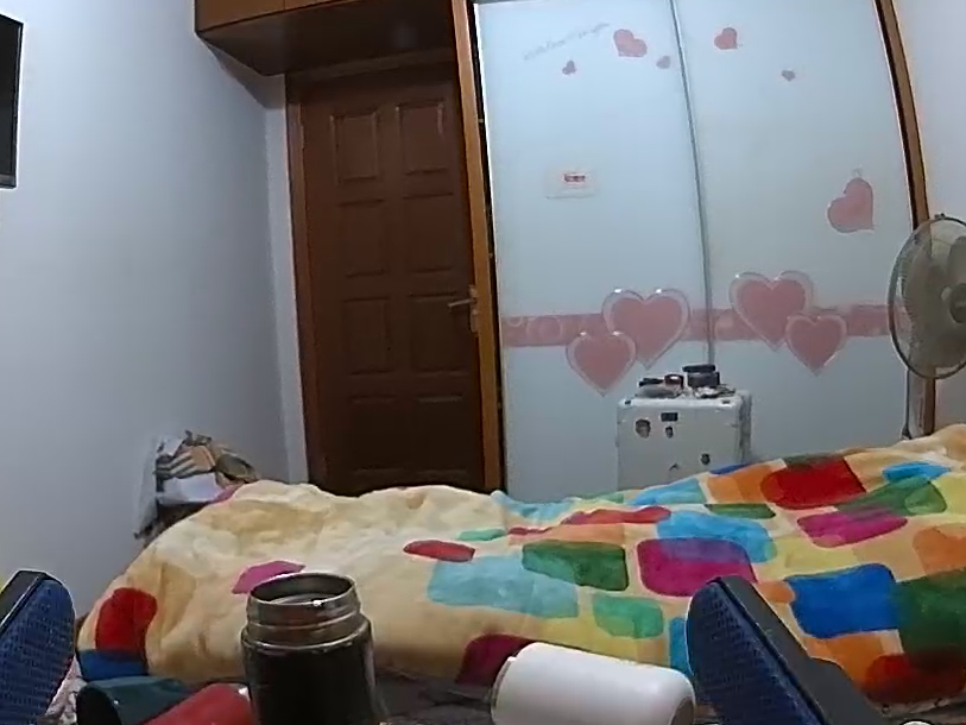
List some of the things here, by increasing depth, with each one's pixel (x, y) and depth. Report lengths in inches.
- white suitcase: [665, 440]; 74.9 in
- brown wooden door: [390, 366]; 123.8 in

